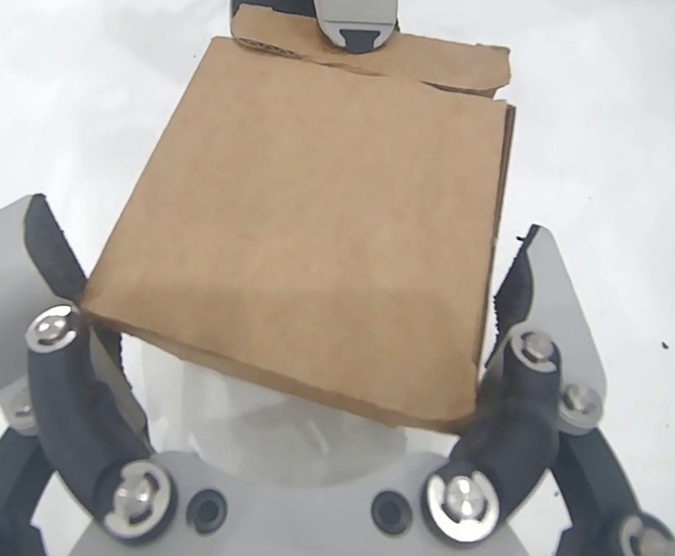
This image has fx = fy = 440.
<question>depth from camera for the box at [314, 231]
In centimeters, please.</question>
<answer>about 9.9 cm</answer>
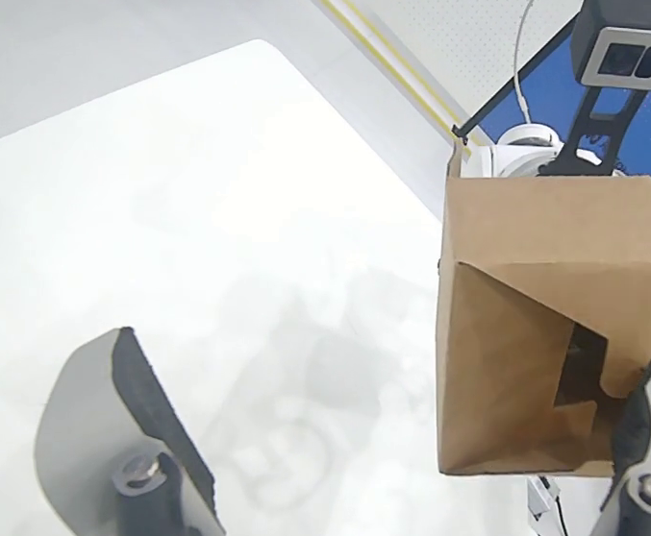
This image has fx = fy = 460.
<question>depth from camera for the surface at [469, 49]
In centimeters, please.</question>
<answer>about 284.4 cm</answer>
